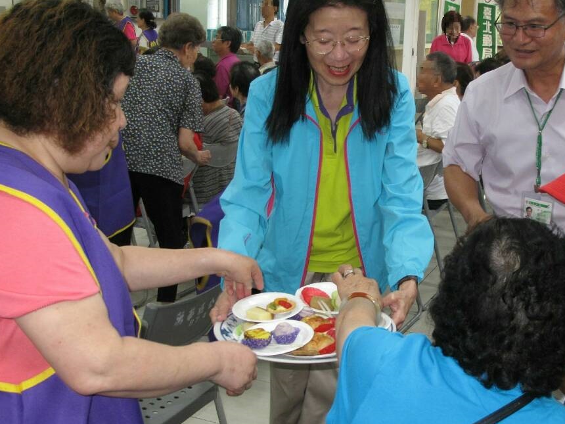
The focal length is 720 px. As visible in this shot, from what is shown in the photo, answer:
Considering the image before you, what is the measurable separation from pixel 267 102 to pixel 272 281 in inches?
20.6

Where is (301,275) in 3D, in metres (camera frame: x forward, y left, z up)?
(2.07, -0.06, -0.18)

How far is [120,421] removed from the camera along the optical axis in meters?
1.24

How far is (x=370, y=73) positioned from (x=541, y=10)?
2.05 ft

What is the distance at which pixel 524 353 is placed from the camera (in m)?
1.00

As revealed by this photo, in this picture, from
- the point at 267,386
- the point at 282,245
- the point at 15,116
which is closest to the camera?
the point at 15,116

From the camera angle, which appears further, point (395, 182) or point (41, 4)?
point (395, 182)

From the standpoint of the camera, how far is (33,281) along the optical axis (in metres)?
1.06

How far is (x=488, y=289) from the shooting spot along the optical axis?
1.03m

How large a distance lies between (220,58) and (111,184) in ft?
13.4

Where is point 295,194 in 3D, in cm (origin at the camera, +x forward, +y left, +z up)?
(199, -4, 5)

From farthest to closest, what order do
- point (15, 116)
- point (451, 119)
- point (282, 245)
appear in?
point (451, 119) > point (282, 245) > point (15, 116)

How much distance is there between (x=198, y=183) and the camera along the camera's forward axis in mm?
4972

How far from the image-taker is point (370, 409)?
104 centimetres

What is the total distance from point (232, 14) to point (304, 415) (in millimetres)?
11611

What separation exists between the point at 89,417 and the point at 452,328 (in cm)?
59

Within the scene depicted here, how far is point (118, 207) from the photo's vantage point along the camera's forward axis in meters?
3.58

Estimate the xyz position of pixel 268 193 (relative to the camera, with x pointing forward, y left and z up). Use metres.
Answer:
(2.03, 0.04, 0.05)

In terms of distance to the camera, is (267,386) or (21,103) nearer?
(21,103)

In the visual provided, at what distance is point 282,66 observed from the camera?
1.95 m

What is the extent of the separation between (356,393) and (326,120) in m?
1.00

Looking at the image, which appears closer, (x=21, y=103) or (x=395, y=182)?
(x=21, y=103)

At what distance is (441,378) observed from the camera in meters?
1.04
